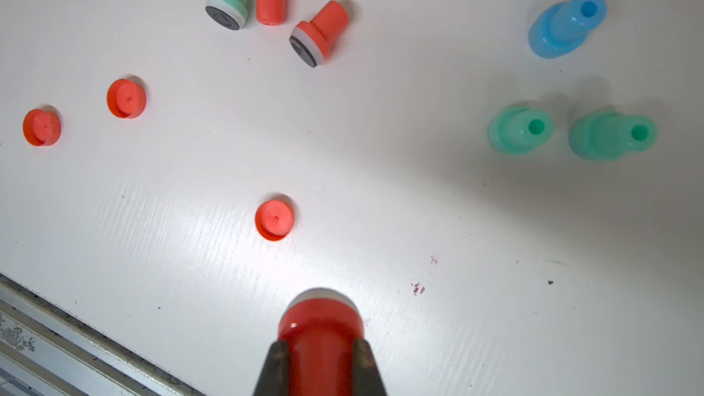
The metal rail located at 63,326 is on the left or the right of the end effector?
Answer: Left, that's it.
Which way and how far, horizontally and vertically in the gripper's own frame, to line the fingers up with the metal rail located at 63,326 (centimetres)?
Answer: The sideways and vertical offset from the gripper's axis to the metal rail located at 63,326 is 20.2 cm to the left and 13.1 cm down.
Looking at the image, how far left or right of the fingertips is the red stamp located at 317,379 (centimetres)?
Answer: It's 0.1 cm to the left.
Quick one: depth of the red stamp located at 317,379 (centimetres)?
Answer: The red stamp located at 317,379 sits about 7.9 cm away.
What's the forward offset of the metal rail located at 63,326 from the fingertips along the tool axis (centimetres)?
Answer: Around 12.3 cm forward.
